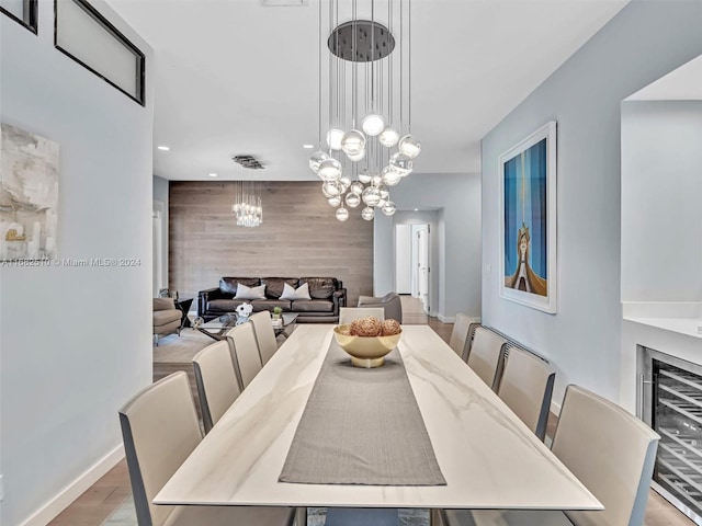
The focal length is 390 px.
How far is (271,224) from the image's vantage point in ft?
26.0

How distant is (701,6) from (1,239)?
3236mm

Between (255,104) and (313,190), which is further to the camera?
(313,190)

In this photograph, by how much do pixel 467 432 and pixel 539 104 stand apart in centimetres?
318

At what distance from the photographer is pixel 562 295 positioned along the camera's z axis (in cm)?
306

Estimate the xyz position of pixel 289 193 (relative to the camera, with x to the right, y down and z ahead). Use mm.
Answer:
(-1245, -1399, 7906)

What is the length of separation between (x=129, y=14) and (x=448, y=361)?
2753 millimetres

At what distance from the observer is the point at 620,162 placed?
7.74ft

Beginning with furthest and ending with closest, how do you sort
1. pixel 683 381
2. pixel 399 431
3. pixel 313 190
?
pixel 313 190, pixel 683 381, pixel 399 431

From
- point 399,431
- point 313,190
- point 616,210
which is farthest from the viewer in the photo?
point 313,190

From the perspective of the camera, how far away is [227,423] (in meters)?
1.28

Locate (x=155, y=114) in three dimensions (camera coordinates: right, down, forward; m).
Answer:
(-2.07, -1.57, 4.16)

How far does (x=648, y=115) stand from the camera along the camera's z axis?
7.59 feet

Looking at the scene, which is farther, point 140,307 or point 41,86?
point 140,307

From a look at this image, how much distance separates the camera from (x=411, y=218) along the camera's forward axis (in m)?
8.30

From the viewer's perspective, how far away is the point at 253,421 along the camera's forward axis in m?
1.30

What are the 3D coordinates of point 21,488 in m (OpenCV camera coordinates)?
(-1.46, 1.00, 1.74)

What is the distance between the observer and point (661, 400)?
6.96ft

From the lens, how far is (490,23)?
2.47 m

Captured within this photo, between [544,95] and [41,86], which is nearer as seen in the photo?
[41,86]

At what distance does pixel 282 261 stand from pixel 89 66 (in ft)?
19.1

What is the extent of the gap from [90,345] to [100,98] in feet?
4.67

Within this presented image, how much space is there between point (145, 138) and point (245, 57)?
3.06 feet
